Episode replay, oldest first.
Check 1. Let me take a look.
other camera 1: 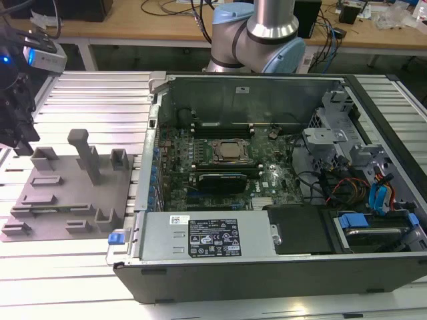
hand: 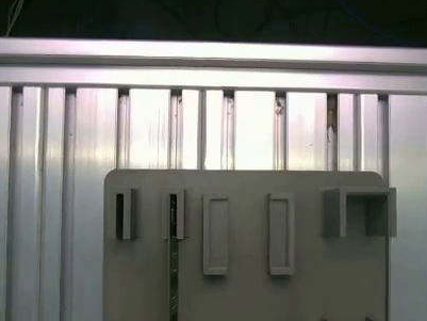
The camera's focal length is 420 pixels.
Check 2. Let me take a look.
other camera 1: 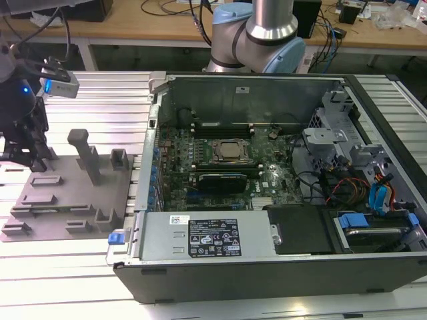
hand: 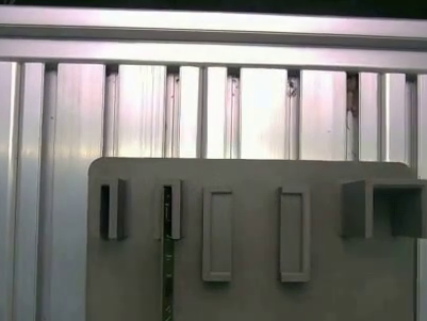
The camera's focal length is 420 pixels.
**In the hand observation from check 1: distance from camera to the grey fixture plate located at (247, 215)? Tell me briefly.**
Roughly 30.6 cm from the viewpoint.

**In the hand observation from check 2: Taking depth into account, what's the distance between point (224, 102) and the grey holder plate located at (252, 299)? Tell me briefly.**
About 12.7 cm, straight-line.

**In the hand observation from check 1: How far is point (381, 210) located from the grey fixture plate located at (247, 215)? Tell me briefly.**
They're about 9.3 cm apart.

